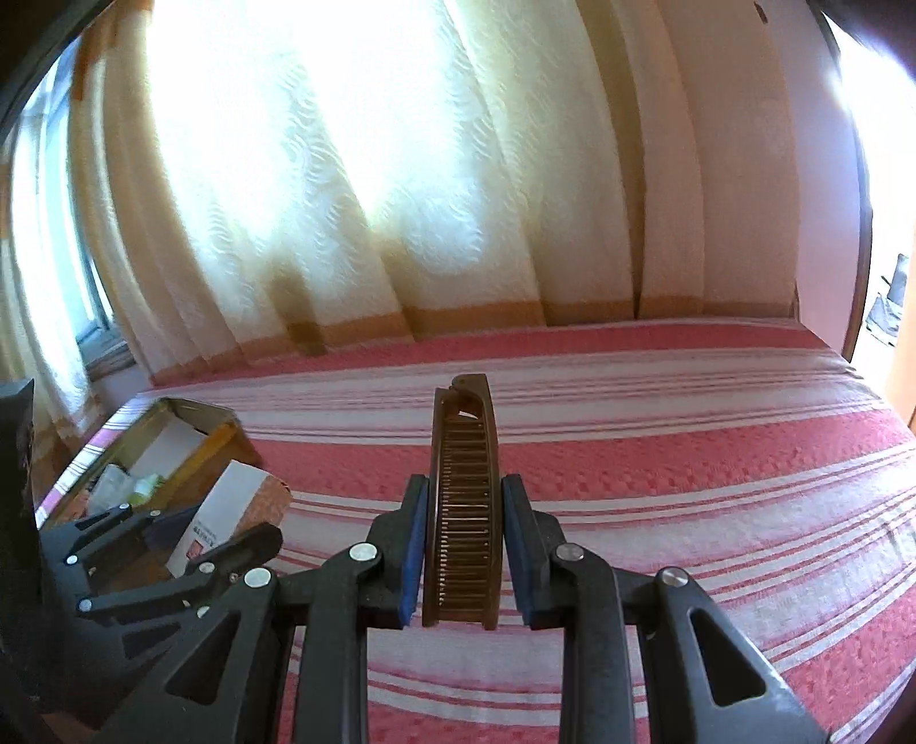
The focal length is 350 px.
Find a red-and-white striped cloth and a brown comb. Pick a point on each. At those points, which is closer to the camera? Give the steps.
Red-and-white striped cloth: pixel (726, 450), depth ≈ 18.5 cm
Brown comb: pixel (462, 577), depth ≈ 9.9 cm
Compare the depths: 9.9 < 18.5
Closer to the camera: brown comb
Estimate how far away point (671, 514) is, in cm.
16.1
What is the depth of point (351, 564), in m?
0.07
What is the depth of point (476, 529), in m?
0.11
